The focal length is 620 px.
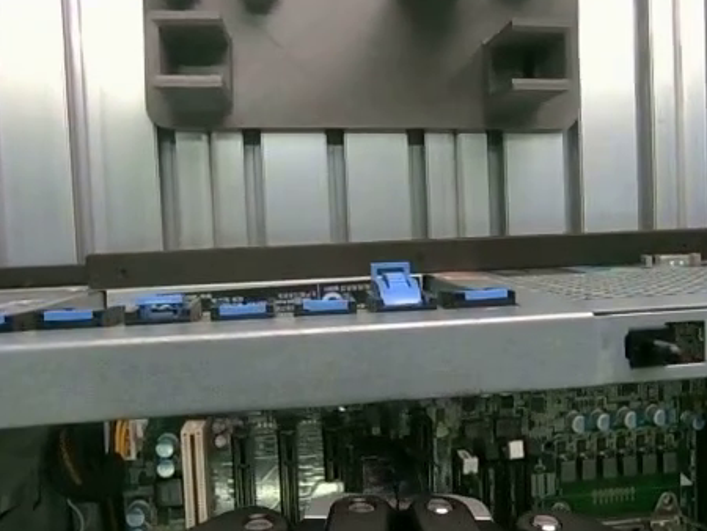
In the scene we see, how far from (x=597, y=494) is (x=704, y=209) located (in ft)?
0.514

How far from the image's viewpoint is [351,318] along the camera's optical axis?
0.145 metres

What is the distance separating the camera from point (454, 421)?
29.0 cm

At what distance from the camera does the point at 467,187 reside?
308 millimetres

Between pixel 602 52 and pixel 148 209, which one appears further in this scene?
pixel 602 52

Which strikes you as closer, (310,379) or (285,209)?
(310,379)

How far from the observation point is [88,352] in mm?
127

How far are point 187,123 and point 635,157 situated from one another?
22.5cm

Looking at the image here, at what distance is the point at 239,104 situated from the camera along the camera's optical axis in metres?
0.291

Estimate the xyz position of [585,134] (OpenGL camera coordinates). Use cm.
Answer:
(11.8, 6.7, -31.3)

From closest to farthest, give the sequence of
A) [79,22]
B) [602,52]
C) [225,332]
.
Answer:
[225,332], [79,22], [602,52]

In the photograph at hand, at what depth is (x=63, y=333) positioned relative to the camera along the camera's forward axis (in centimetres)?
13.8

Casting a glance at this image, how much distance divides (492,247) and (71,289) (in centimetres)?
19.4

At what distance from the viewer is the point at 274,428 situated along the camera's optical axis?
28.2cm

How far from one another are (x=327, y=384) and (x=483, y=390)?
0.112 ft

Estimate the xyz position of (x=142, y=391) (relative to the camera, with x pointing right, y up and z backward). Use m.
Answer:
(-0.044, -0.026, -0.128)

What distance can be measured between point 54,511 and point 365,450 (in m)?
0.130

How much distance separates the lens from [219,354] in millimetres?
129

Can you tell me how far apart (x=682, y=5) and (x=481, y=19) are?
111 mm

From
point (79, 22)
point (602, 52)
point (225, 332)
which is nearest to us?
point (225, 332)

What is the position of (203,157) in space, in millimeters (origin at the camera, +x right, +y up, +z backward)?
(-71, 51, -295)

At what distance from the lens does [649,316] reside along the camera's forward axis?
14.0cm

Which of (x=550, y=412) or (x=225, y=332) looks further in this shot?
(x=550, y=412)
